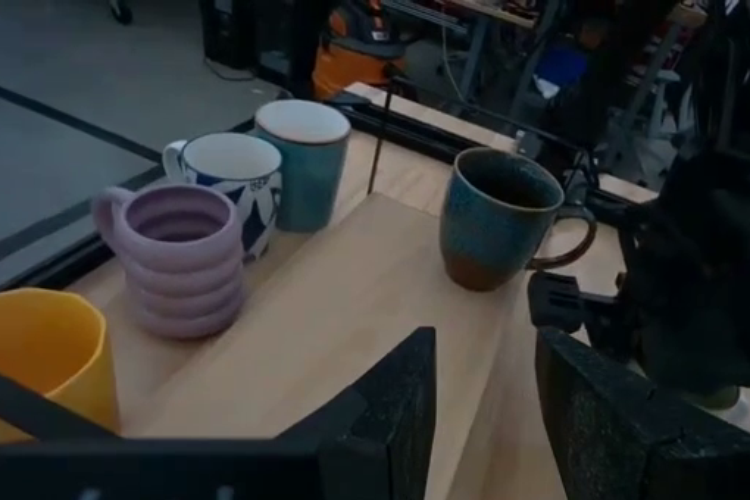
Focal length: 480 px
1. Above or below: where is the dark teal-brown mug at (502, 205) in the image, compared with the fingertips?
The dark teal-brown mug at (502, 205) appears above the fingertips in the image.
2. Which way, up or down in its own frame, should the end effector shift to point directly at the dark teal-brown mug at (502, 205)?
You'd move down.
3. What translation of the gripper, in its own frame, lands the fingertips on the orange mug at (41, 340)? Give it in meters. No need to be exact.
The TCP reaches the orange mug at (41, 340) after a tool-frame translation of 0.26 meters left, 0.08 meters down and 0.16 meters forward.
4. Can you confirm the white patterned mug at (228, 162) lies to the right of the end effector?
no
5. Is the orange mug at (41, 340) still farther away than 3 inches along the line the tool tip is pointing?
yes
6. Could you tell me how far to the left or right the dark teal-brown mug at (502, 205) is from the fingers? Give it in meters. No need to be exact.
About 0.03 meters right, I think.
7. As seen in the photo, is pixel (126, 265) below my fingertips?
No.
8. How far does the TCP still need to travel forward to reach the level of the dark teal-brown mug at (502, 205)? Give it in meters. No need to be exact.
Roughly 0.28 meters ahead of the tips.
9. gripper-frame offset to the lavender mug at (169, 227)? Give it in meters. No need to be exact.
Go 0.24 meters left, 0.04 meters down and 0.27 meters forward.
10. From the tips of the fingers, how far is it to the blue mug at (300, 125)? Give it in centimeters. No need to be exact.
I estimate 43 centimeters.
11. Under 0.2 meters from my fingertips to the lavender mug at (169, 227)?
no
